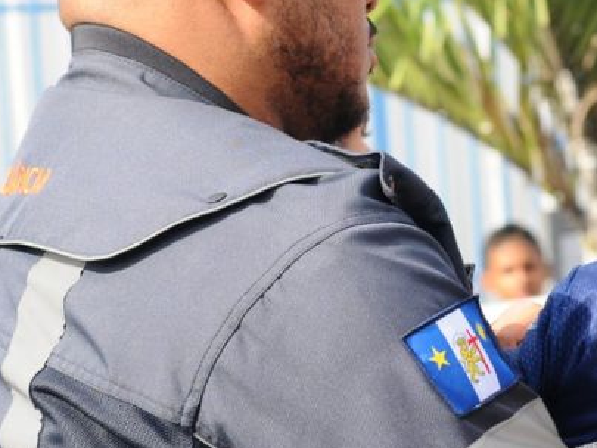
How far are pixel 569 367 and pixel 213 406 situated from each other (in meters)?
0.40

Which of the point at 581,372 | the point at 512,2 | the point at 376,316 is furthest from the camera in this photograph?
the point at 512,2

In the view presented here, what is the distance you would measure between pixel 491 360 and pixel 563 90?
464cm

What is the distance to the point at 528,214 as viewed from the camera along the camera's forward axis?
7867 mm

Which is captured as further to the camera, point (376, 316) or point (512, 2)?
point (512, 2)

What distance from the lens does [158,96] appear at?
152cm

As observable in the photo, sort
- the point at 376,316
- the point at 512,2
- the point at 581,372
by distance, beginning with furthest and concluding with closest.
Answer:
the point at 512,2 → the point at 581,372 → the point at 376,316

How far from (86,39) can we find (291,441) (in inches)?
21.1

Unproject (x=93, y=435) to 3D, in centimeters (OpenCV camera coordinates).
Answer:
(-16, 16, 135)

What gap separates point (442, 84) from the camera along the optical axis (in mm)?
6069

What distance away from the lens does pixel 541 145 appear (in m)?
6.00

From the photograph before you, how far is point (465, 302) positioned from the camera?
131 cm

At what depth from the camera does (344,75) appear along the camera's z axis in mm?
1654

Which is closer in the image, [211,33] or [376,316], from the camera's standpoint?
[376,316]

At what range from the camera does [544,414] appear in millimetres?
1332

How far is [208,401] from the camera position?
1291 millimetres

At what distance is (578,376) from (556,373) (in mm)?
26

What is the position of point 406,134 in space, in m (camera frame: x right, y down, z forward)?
(0.47, -0.39, 7.64)

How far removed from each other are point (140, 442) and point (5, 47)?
21.3 feet

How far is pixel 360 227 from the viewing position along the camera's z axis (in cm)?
130

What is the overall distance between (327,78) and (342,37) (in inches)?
1.6

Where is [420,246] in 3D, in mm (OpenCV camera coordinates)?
(94, 18, 1334)

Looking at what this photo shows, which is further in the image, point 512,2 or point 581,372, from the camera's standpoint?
point 512,2
